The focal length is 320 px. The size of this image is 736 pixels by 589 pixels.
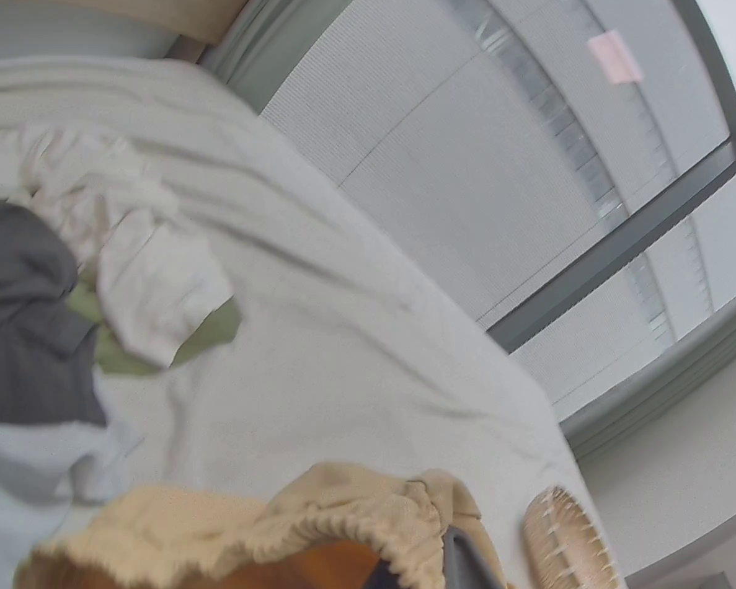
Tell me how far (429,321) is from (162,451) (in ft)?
2.241

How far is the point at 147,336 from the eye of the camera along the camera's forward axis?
24.0 centimetres

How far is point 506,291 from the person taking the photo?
1.350 m

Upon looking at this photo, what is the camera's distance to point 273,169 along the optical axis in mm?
735

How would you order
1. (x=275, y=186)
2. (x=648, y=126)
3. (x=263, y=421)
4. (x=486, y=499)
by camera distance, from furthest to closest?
(x=648, y=126) > (x=275, y=186) > (x=486, y=499) > (x=263, y=421)

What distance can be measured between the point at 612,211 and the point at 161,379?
1594 mm

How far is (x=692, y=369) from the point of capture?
1.182 metres

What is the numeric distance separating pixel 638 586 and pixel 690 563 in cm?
37.1

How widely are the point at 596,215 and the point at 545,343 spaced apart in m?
0.624

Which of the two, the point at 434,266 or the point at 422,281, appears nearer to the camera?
the point at 422,281

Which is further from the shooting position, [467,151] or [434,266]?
[434,266]

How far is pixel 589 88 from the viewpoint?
0.970m

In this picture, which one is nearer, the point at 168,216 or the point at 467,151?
the point at 168,216

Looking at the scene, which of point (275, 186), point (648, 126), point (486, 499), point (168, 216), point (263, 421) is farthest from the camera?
point (648, 126)

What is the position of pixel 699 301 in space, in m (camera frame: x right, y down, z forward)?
(1.704, -0.061, 1.148)

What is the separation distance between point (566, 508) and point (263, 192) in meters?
0.873

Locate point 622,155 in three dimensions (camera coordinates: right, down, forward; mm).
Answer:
(1014, -635, 1057)

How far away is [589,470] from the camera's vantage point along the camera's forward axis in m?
1.425

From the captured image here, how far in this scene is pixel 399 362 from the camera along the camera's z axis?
1.731 ft

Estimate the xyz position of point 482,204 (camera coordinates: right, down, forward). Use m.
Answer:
(0.431, -0.364, 1.204)

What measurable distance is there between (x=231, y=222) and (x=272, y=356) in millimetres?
225

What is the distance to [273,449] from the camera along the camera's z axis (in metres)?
0.261

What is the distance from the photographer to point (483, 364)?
2.897ft
